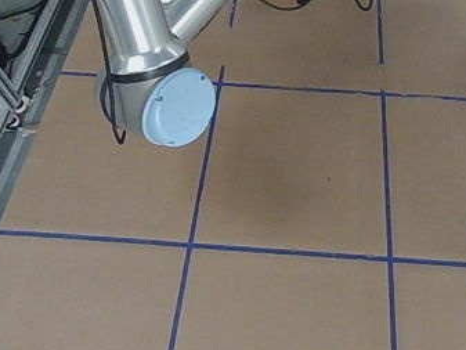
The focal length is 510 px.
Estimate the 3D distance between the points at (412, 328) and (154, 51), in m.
0.677
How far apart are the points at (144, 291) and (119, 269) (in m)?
0.069
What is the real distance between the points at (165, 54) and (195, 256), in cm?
48.4
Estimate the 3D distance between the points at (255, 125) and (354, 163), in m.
0.246
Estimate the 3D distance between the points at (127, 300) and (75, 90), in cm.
53.4
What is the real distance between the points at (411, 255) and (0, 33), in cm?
210.0
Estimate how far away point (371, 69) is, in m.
1.284
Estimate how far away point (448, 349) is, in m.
0.915
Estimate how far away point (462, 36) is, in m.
1.352
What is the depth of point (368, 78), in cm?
127.0
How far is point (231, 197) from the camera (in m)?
1.087
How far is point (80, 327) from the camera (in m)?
0.937
